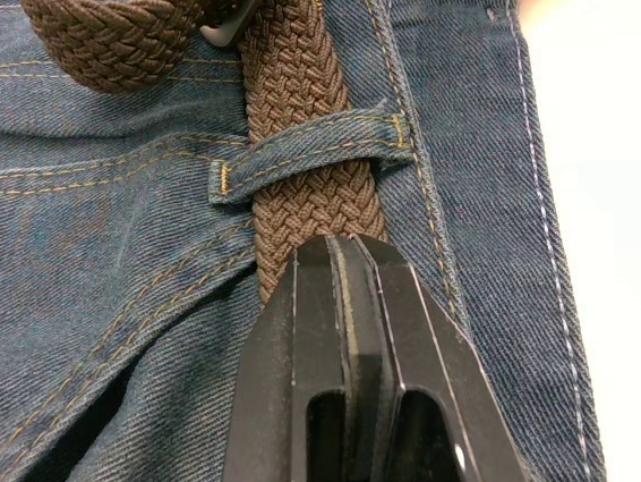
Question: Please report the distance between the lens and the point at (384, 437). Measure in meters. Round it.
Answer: Roughly 0.06 m from the viewpoint.

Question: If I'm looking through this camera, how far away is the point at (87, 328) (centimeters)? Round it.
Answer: I'd say 10 cm.

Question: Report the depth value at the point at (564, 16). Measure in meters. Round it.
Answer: Its depth is about 0.14 m.

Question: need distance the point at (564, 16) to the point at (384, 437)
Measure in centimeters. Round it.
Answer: roughly 15 cm

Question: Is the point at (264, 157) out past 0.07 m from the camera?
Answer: Yes.

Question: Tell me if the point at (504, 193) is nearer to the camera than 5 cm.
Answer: No.

